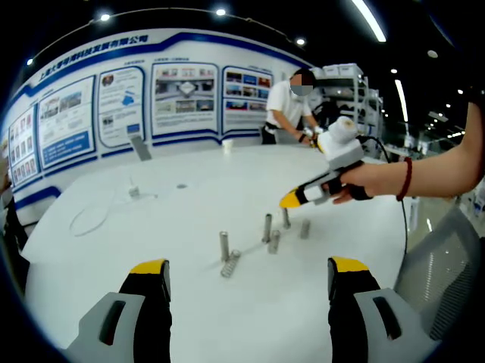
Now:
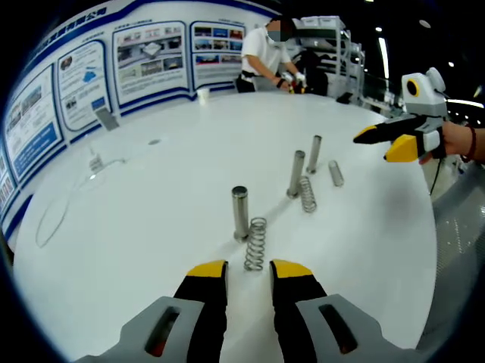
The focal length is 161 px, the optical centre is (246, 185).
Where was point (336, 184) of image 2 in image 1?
[302, 237]
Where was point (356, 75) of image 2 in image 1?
[374, 122]
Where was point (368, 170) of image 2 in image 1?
[341, 227]
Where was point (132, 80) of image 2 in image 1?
[166, 114]
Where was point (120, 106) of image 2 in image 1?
[153, 136]
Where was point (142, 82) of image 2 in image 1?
[175, 118]
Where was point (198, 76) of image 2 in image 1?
[227, 121]
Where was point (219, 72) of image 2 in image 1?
[246, 119]
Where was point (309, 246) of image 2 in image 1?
[263, 272]
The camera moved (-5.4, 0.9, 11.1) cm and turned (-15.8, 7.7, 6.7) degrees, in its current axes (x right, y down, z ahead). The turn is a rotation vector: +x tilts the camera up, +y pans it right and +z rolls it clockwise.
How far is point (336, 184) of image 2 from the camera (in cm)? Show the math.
In image 1: (302, 237)
Lens distortion: too large to triangulate
Estimated depth ≈ 20.3 cm
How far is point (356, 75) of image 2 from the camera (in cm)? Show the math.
In image 1: (374, 122)
Lens distortion: too large to triangulate
Estimated depth ≈ 202.9 cm
